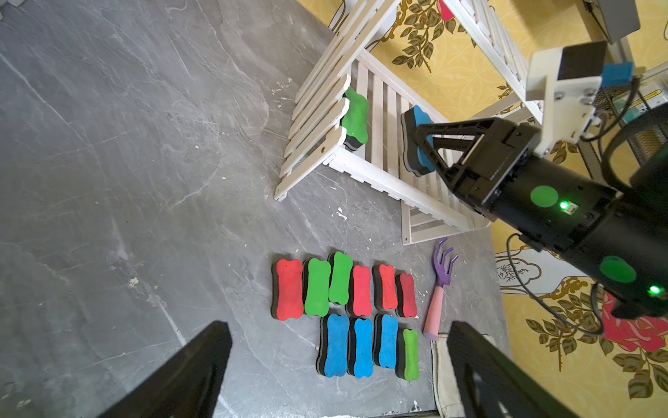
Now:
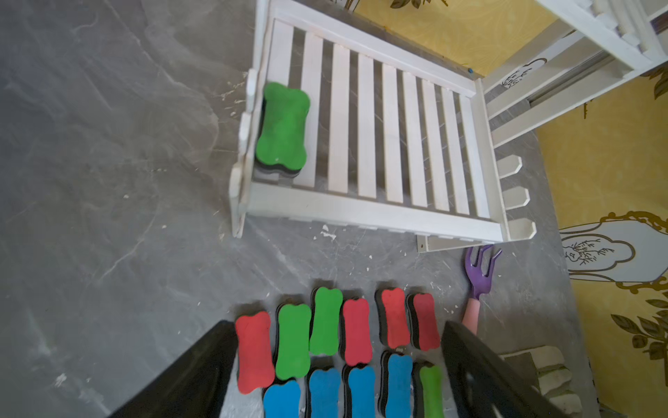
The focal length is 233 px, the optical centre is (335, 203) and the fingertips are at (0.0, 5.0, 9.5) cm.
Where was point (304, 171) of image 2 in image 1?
[358, 149]
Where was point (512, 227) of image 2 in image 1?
[475, 220]
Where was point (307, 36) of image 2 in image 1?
[359, 64]
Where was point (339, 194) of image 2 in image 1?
[380, 168]
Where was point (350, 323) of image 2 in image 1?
[357, 283]
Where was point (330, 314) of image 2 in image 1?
[343, 273]
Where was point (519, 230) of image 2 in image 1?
[480, 222]
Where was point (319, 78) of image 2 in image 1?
[366, 94]
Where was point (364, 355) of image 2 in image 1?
[366, 309]
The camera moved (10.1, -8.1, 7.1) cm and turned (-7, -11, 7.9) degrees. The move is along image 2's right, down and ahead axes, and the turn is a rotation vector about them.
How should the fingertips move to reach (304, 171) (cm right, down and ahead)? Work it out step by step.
Match in image 1: (358, 149)
Lens distortion: small
With the camera's turn undone = (358, 149) rotated by (7, 11, -7.9) degrees = (396, 109)
Disparity in x = 396 - 304 = 92 px
Pixels from centre = 396 - 335 = 61 px
Depth = (focal length * move right - pixels from centre * move ahead) / disparity = (233 * 10.1 - 61 * 7.1) / 92 = (2353.3 - 433.1) / 92 = 1920.2 / 92 = 20.9 cm
Right of the camera ~ -2.8 cm
Down from the camera ~ -2.6 cm
From the fingertips = (right, down, depth) - fingertips = (-2.8, -2.6, 20.9) - (0.0, 5.0, 9.5) = (-2.8, -7.6, 11.4) cm
Between the fingers? no
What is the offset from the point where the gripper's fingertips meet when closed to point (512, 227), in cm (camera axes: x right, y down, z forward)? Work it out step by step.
Match in image 1: (475, 220)
Lens distortion: small
With the camera's turn undone = (475, 220) rotated by (7, 11, -7.9) degrees = (545, 166)
Disparity in y = 166 - 227 = -61 px
Pixels from centre = 166 - 203 = -37 px
Depth = (focal length * move down - pixels from centre * move ahead) / disparity = (233 * (-8.1) - (-37) * 7.1) / (-61) = (-1887.3 - (-262.7)) / (-61) = -1624.6 / (-61) = 26.6 cm
Right of the camera = (x - centre x) * depth / focal length = (512 - 335) * 26.6 / 233 = 20.2 cm
Down from the camera = (y - centre y) * depth / focal length = (227 - 203) * 26.6 / 233 = 2.7 cm
From the fingertips = (right, down, depth) - fingertips = (20.2, 2.7, 26.6) - (0.0, 5.0, 9.5) = (20.2, -2.3, 17.1) cm
Between the fingers? no
